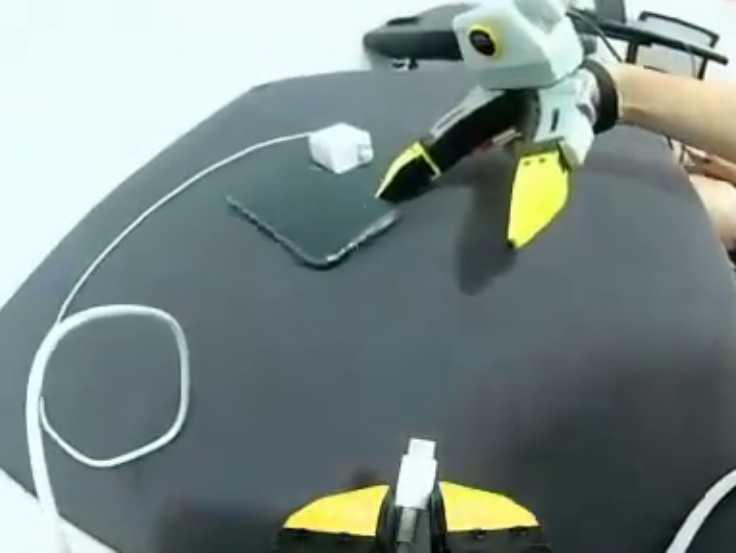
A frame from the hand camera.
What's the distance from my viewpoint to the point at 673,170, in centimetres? That's 31.1 cm.
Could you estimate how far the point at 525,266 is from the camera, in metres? It's about 0.241 m away.
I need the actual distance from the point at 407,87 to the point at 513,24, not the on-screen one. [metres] About 0.367 m apart.
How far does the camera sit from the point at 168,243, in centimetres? Roughly 33.6 cm from the viewpoint.
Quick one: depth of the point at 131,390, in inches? 8.6 in.
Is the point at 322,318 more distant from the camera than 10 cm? Yes
